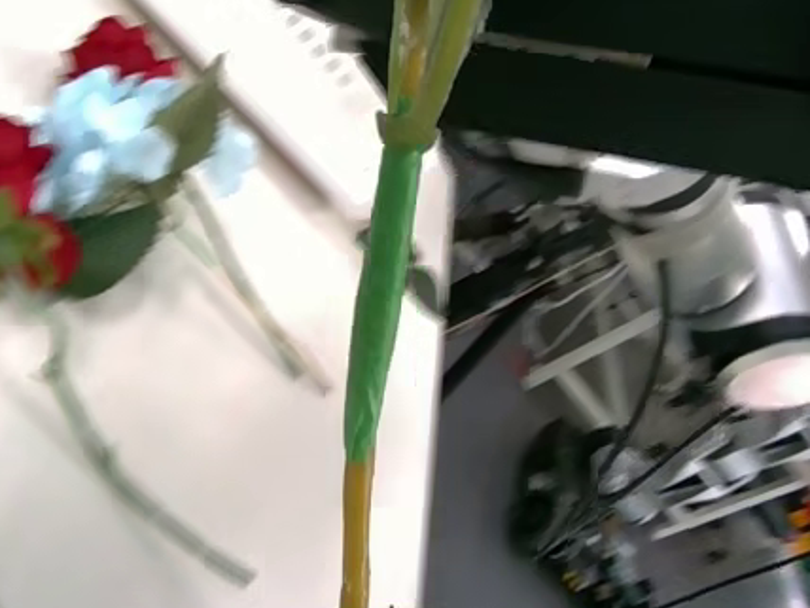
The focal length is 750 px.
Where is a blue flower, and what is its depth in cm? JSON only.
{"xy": [95, 133], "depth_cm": 43.5}
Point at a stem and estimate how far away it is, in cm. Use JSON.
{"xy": [105, 461], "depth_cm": 42.0}
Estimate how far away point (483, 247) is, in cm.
126.8
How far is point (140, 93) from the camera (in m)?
0.478
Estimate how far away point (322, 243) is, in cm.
75.0
